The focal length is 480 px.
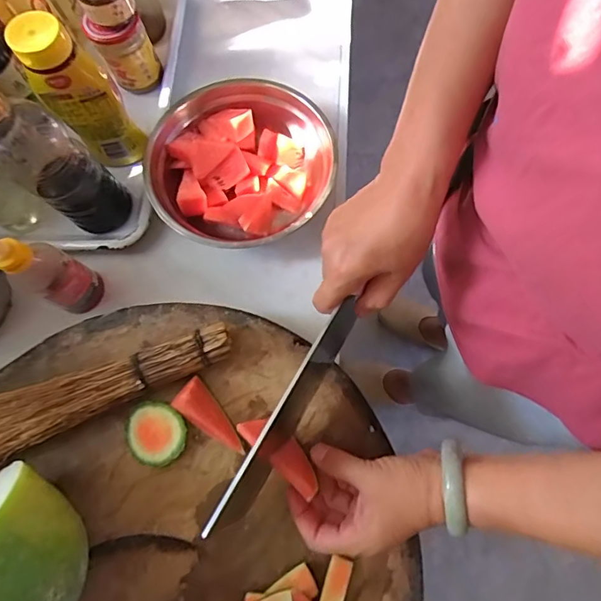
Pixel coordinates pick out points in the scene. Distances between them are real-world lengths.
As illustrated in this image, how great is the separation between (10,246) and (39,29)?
0.210m

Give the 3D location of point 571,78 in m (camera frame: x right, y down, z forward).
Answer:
(0.137, -0.113, 0.222)

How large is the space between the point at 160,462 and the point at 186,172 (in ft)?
1.111

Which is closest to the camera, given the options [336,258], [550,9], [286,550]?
[550,9]

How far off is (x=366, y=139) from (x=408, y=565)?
1191mm

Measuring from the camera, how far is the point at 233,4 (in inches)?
27.72

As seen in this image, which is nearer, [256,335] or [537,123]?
[537,123]

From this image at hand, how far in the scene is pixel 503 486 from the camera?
360mm

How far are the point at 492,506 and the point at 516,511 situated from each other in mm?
17

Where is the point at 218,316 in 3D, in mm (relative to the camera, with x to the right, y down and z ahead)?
(-83, 14, 506)

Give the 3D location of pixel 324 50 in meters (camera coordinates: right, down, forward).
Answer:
(0.036, -0.378, 0.679)

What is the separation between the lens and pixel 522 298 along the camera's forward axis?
13.52 inches

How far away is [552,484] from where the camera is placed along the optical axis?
34.2 centimetres

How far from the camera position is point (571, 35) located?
0.714 feet

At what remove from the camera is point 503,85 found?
0.946ft

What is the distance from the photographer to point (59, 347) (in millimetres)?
512

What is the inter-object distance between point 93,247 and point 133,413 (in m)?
0.228

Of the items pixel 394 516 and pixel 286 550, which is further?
pixel 286 550

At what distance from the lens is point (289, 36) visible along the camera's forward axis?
68.6 centimetres

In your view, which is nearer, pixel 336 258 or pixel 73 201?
pixel 336 258

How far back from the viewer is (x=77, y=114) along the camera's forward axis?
54.5 centimetres

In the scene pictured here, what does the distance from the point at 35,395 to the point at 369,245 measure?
34.4cm

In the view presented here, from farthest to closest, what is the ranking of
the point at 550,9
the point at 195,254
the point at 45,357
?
the point at 195,254, the point at 45,357, the point at 550,9
